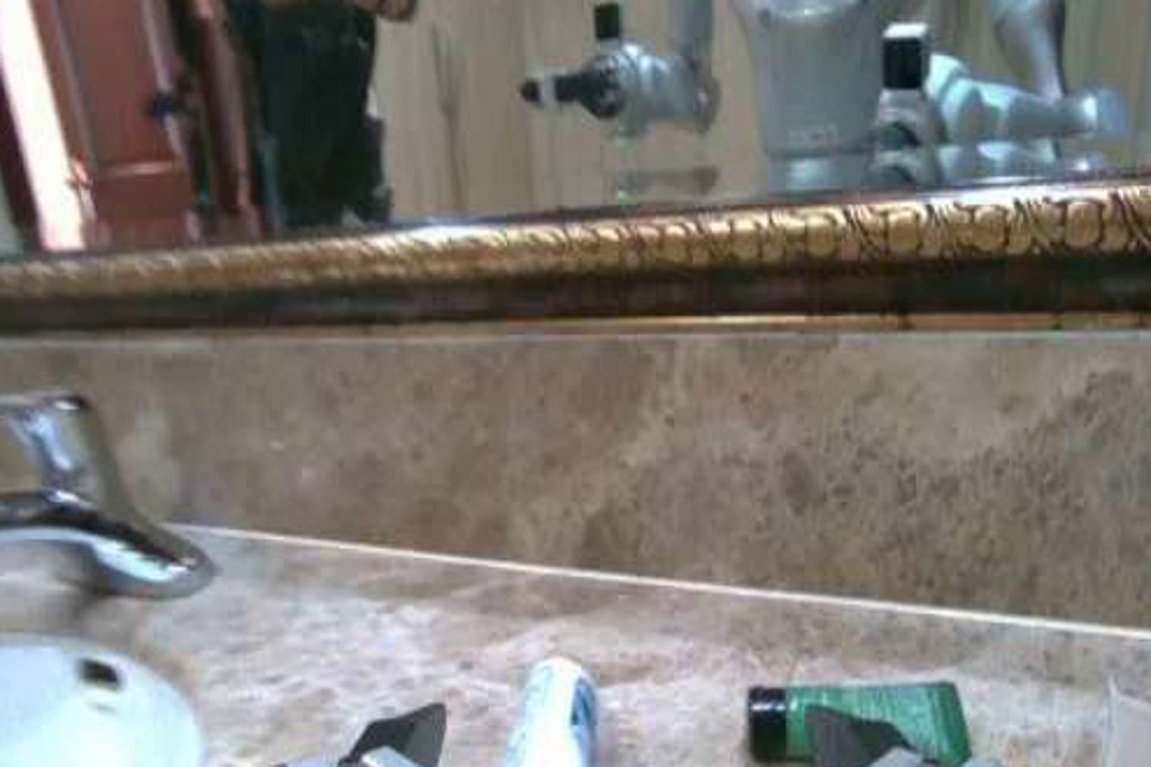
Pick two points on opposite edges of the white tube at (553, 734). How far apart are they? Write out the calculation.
Real size ≈ 3.8 cm
Endpoints: (515, 726), (597, 745)
Size in pixels = √((597 - 515)² + (745 - 726)²) = 84 px
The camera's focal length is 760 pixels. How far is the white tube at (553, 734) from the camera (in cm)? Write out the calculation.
Distance from the camera = focal length × real size / size in pixels = 760 × 3.8 / 84 = 34.4 cm
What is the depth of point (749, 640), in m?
0.436
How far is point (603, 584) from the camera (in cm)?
50.1
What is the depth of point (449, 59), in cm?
265.4
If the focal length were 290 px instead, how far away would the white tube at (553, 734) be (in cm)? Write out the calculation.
Distance from the camera = focal length × real size / size in pixels = 290 × 3.8 / 84 = 13.1 cm
